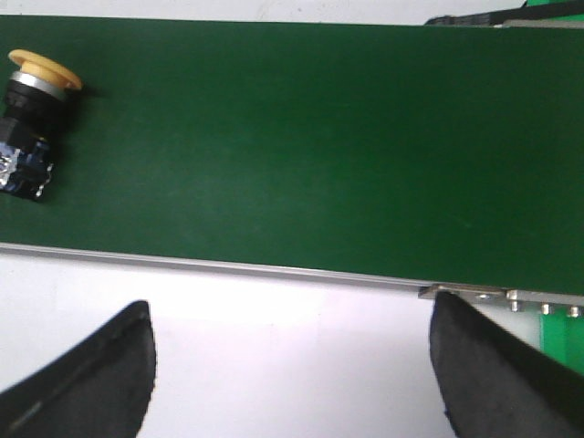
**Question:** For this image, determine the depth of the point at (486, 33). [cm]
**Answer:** Around 26.1 cm.

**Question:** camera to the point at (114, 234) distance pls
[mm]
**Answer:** Estimated at 254 mm.

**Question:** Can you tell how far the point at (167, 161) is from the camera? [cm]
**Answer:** It's 26.2 cm away.

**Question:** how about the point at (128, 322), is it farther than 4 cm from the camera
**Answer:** Yes

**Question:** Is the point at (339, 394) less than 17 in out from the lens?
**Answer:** Yes

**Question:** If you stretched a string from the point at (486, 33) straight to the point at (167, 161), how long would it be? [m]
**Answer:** About 0.198 m, straight-line.

